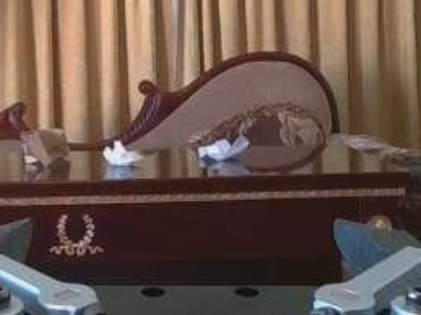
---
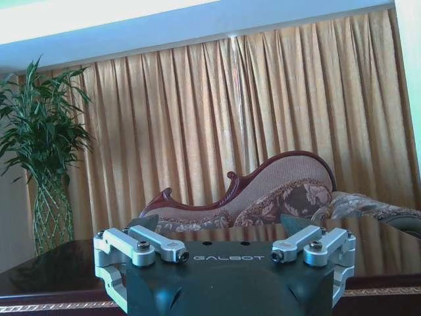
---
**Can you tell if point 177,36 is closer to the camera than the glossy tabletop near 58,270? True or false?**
false

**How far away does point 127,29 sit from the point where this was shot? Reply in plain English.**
Looking through the camera, point 127,29 is about 7.1 ft away.

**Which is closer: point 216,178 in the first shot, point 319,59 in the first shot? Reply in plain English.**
Of point 319,59 in the first shot and point 216,178 in the first shot, the one nearer the lens is point 216,178 in the first shot.

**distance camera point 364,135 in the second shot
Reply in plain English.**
The photo places point 364,135 in the second shot at a depth of 8.4 ft.

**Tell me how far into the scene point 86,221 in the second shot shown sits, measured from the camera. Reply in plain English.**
The z-distance from the camera to point 86,221 in the second shot shown is 9.5 ft.

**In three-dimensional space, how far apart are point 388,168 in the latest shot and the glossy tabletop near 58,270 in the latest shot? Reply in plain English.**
Between point 388,168 in the latest shot and the glossy tabletop near 58,270 in the latest shot, the distance is 9.4 ft.

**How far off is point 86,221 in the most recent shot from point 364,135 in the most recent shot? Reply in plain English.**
From point 364,135 in the most recent shot to point 86,221 in the most recent shot it is 10.2 ft.

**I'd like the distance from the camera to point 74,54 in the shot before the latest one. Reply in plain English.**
Judging by eye, point 74,54 in the shot before the latest one is 10.5 ft from the camera.

